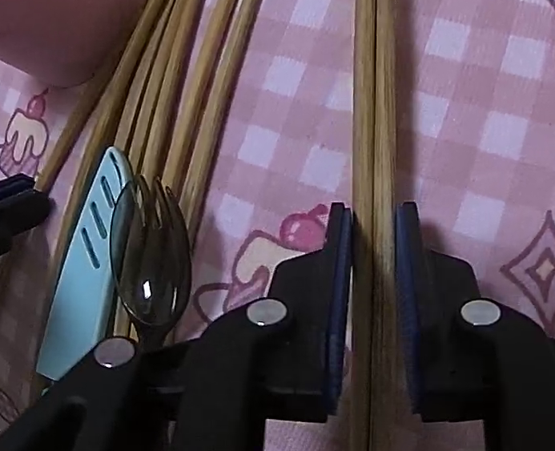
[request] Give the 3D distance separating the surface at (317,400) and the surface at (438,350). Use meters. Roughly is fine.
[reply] The distance is about 0.02 m.
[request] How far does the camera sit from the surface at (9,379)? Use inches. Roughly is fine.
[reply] 8 in from the camera.
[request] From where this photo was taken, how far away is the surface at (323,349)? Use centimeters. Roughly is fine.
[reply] I'd say 8 cm.
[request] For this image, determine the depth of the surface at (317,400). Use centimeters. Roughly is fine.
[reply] Its depth is about 8 cm.
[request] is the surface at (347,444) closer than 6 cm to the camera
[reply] No
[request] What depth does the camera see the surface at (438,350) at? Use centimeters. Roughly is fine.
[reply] The surface at (438,350) sits about 8 cm away.
